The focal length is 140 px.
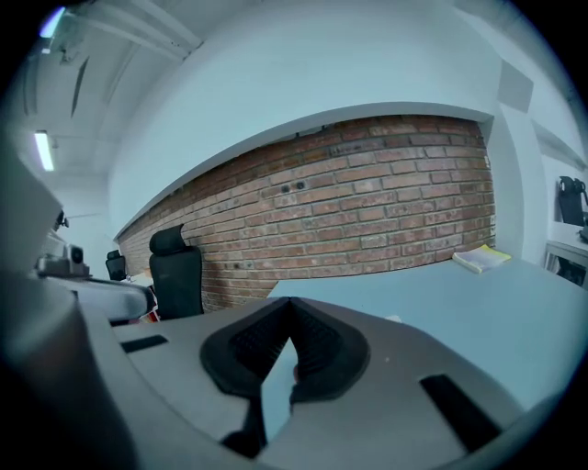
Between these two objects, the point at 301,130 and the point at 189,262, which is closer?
the point at 301,130

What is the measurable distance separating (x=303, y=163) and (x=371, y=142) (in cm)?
31.6

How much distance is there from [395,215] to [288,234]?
0.487 m

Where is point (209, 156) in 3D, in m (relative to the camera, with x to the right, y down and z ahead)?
(-0.402, -0.366, 0.574)

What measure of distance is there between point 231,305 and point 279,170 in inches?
36.25

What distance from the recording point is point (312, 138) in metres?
0.559

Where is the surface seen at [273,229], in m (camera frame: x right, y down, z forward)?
(-0.094, -0.011, 0.683)

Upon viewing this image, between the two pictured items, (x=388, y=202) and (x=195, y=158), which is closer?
(x=388, y=202)

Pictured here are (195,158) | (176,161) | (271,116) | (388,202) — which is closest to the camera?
(271,116)

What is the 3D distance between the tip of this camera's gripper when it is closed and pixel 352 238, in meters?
0.544

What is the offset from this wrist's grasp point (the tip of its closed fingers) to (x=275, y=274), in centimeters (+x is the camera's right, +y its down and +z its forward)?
(-8.4, 17.6, 61.1)

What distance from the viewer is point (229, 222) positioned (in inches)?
29.93

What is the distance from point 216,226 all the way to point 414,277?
1.052 meters

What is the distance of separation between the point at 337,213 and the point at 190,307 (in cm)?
96.6

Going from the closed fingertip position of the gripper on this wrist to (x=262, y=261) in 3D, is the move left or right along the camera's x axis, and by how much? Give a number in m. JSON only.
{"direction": "left", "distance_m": 0.154}

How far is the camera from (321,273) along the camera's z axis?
0.642 m

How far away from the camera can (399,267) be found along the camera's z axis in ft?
1.736

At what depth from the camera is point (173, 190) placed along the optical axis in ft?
2.636

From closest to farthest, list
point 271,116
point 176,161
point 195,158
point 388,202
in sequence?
1. point 271,116
2. point 388,202
3. point 195,158
4. point 176,161

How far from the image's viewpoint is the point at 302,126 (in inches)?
19.12

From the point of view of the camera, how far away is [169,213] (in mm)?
954

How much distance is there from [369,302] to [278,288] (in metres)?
0.390

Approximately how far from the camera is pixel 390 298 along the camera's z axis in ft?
1.247

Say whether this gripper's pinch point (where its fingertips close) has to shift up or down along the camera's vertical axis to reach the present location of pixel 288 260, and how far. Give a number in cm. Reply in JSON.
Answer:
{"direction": "down", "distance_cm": 9.3}

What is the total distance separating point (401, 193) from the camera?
0.487 m

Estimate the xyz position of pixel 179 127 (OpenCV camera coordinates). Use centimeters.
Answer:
(-72.9, -67.5, 61.9)

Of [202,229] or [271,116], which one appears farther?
[202,229]
